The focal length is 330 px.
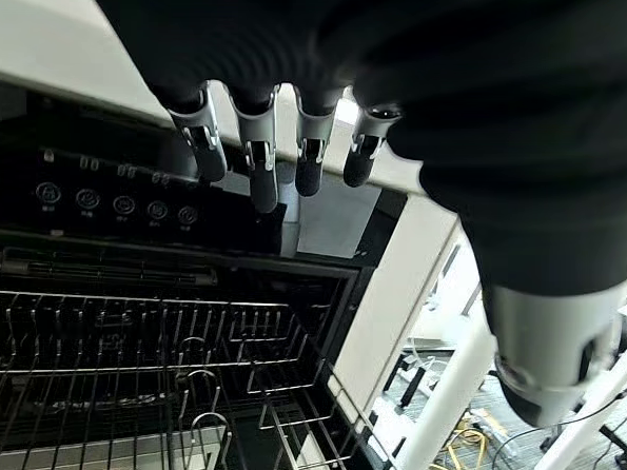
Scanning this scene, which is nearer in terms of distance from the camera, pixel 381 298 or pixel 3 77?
pixel 3 77

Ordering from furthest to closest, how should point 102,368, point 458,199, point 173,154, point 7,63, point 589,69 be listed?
point 102,368 > point 173,154 > point 7,63 > point 458,199 > point 589,69

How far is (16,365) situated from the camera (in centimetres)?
40.7

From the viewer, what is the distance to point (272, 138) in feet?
0.494

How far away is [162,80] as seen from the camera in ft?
0.253

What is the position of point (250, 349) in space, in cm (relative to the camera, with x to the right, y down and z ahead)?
(-10.0, 18.1, 51.0)

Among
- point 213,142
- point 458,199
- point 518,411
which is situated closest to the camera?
point 458,199

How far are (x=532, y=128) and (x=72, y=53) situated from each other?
25.7cm

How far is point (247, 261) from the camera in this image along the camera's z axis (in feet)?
1.333

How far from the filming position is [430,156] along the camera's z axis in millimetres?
64

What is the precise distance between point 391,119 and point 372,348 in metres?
0.481

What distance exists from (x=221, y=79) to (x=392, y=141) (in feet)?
0.131

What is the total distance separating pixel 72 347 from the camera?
43.9cm

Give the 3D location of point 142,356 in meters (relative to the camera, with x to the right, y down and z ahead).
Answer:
(-0.246, 0.176, 0.466)

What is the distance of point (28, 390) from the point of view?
38.8 centimetres

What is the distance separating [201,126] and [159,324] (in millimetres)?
418

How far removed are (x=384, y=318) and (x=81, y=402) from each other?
0.426 m

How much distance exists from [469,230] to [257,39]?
0.056 metres

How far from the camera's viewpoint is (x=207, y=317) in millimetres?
481

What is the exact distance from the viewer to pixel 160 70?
2.91 inches

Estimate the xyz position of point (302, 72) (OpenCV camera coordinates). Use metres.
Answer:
(-0.002, -0.033, 0.070)

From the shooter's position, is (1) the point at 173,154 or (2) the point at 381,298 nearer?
(1) the point at 173,154

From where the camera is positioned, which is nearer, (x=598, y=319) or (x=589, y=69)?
(x=589, y=69)
